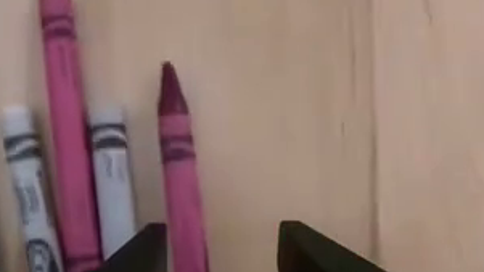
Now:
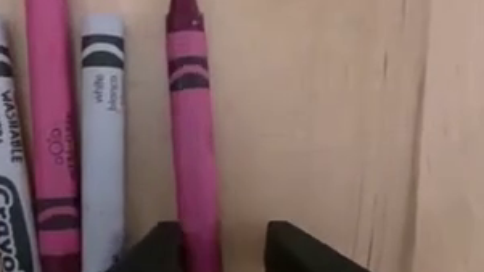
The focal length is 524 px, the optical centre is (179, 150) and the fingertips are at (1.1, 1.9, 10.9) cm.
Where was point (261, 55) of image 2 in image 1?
[236, 129]
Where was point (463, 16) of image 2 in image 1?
[403, 88]
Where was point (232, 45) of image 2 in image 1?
[216, 121]
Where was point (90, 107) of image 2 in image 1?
[103, 181]
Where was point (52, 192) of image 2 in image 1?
[79, 250]
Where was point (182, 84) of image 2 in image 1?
[172, 157]
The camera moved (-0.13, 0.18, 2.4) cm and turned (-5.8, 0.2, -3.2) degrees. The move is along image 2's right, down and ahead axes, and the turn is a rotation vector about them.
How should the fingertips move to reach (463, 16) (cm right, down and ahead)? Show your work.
Same point in image 1: (403, 88)
Lens distortion: small
Corrected for the turn = (403, 88) rotated by (5.8, -0.2, 3.2) degrees = (409, 46)
Disparity in x = 409 - 463 = -54 px
Pixels from centre = 409 - 179 = 230 px
Depth = (focal length · move right - pixels from centre · move ahead) / disparity = (524 · (-0.13) - 230 · 2.4) / (-54) = (-68.12 - 552) / (-54) = -620.12 / (-54) = 11.5 cm
Right of the camera = (x - centre x) · depth / focal length = (463 - 179) · 11.5 / 524 = 6.2 cm
Down from the camera = (y - centre y) · depth / focal length = (16 - 150) · 11.5 / 524 = -2.9 cm
Offset = (right, down, depth) - fingertips = (6.2, -2.9, 11.5) - (1.1, 1.9, 10.9) = (5.1, -4.8, 0.6) cm
Would the fingertips close on that exact spot? no
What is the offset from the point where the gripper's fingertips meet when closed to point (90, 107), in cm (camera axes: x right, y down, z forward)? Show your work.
Same point in image 1: (103, 181)
Lens distortion: small
Corrected for the turn = (103, 181) rotated by (5.8, -0.2, 3.2) degrees = (101, 124)
Disparity in y = 124 - 107 = 17 px
Pixels from centre = 124 - 150 = -26 px
Depth = (focal length · move down - pixels from centre · move ahead) / disparity = (524 · 0.18 - (-26) · 2.4) / 17 = (94.32 - (-62.4)) / 17 = 156.72 / 17 = 9.2 cm
Right of the camera = (x - centre x) · depth / focal length = (90 - 179) · 9.2 / 524 = -1.6 cm
Down from the camera = (y - centre y) · depth / focal length = (107 - 150) · 9.2 / 524 = -0.8 cm
Offset = (right, down, depth) - fingertips = (-1.6, -0.8, 9.2) - (1.1, 1.9, 10.9) = (-2.7, -2.7, -1.7) cm
Would the fingertips close on that exact spot? no
